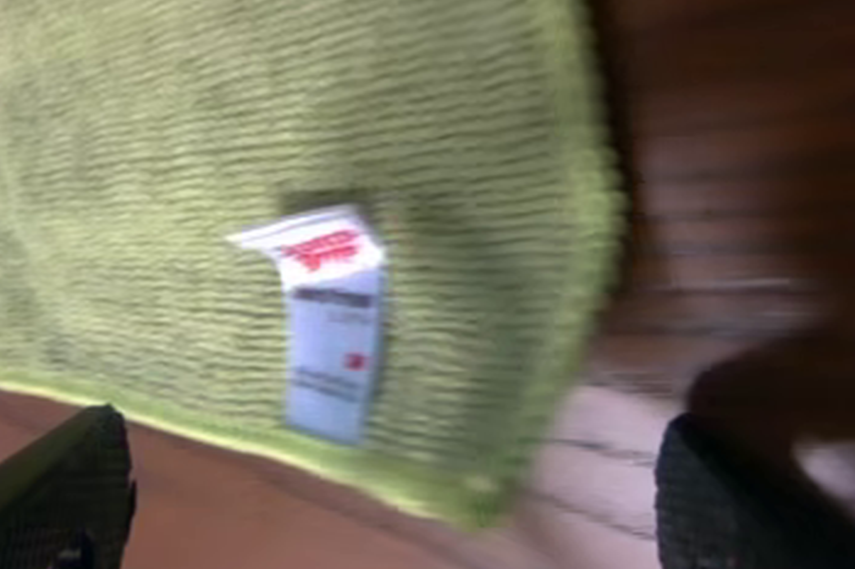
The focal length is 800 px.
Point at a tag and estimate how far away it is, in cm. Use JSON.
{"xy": [318, 245], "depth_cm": 12.1}
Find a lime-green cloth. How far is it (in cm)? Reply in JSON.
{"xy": [162, 6], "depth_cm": 13.9}
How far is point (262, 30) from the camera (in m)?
0.123
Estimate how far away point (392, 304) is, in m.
0.114
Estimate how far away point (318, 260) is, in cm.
12.2
